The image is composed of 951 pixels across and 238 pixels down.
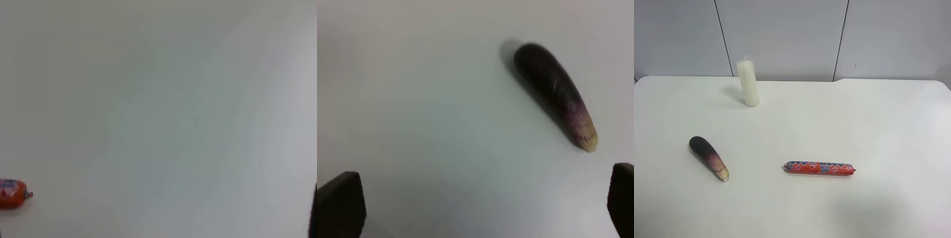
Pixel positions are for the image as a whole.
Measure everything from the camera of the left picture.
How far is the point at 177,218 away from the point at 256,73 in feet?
0.69

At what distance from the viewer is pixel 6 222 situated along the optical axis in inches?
15.10

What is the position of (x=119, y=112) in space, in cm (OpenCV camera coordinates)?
(-4.5, -0.7, 45.7)

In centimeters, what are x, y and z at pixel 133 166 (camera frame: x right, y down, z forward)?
(-2.6, 4.9, 41.5)

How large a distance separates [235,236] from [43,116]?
9.66 inches

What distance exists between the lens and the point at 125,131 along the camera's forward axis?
441 millimetres

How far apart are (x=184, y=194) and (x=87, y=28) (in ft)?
0.89

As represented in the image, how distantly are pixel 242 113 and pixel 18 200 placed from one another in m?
0.25

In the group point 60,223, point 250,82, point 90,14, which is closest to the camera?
point 60,223

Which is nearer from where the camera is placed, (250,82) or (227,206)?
(227,206)

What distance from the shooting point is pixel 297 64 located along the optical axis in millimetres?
494

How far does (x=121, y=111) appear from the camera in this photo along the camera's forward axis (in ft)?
1.50

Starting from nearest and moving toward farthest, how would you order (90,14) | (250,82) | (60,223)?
(60,223), (250,82), (90,14)

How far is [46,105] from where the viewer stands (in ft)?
1.52

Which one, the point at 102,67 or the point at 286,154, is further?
the point at 102,67

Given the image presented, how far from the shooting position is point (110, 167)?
41.4cm

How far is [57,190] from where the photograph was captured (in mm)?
401

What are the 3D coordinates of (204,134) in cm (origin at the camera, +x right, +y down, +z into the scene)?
(5.0, 1.7, 43.5)

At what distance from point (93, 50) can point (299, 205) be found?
0.31 metres

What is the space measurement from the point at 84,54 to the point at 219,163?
0.22m

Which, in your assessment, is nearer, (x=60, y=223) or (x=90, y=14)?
(x=60, y=223)

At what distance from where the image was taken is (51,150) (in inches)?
16.91

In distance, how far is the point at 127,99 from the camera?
467 mm
